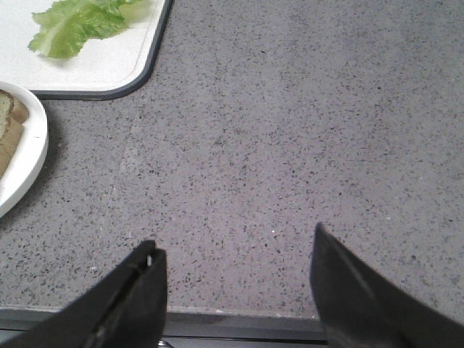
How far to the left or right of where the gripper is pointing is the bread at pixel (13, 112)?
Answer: Something like 201 millimeters to the left.
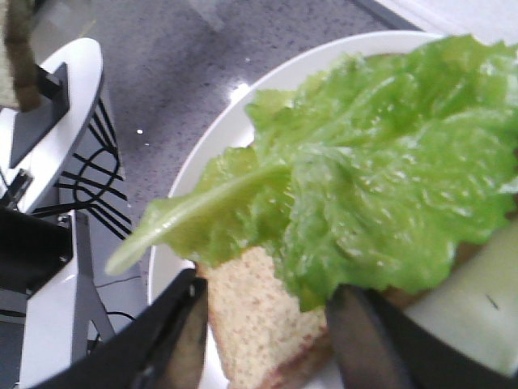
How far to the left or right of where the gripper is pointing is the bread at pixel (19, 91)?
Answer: Something like 156 millimeters to the left.
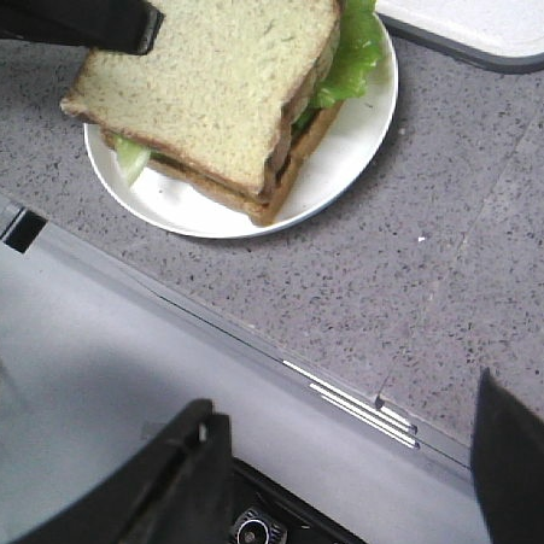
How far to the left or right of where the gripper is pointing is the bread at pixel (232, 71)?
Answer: Something like 54 millimeters to the left.
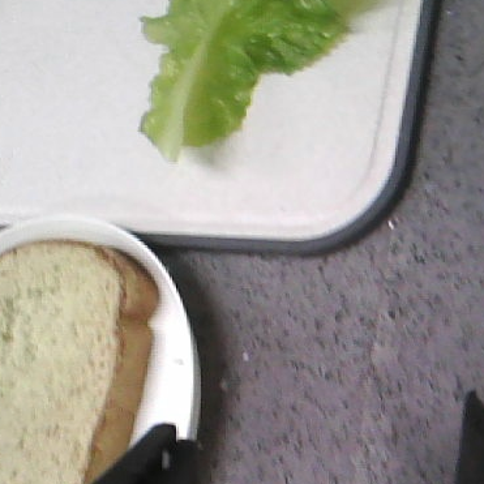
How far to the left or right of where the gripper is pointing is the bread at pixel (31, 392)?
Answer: Something like 121 millimeters to the left.
